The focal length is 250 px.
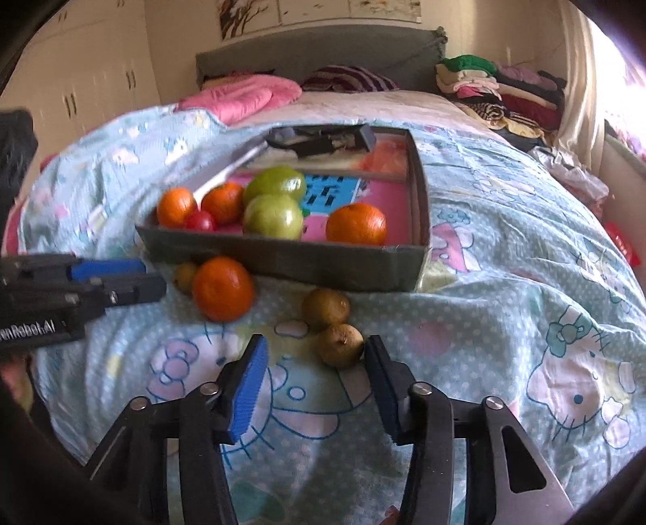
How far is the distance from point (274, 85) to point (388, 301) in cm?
145.1

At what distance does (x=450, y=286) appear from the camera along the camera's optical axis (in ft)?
0.445

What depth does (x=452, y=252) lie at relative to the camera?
16.5 centimetres

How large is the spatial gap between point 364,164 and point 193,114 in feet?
1.747

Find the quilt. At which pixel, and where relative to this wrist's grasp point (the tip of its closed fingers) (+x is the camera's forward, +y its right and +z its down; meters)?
(525, 283), offset (-0.016, 0.124, -0.033)

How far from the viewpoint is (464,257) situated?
0.539 ft

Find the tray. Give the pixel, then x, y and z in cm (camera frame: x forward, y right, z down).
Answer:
(283, 263), at (14.3, -2.1, -0.8)

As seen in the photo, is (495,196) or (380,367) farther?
(495,196)

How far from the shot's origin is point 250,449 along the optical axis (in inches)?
3.66

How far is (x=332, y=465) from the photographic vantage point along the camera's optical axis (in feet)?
0.281

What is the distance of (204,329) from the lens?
0.464 feet

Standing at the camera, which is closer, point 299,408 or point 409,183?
point 299,408

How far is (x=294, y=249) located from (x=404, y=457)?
0.115 metres

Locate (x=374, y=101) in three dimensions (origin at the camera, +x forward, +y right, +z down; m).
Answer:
(0.828, 0.233, -0.731)

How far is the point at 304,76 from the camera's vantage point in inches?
59.63

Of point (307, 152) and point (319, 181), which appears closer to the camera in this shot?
point (319, 181)

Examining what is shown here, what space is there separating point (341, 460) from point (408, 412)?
0.150 feet

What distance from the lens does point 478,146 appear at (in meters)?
0.351

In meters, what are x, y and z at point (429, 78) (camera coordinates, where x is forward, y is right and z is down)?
(1.306, 0.842, -1.510)
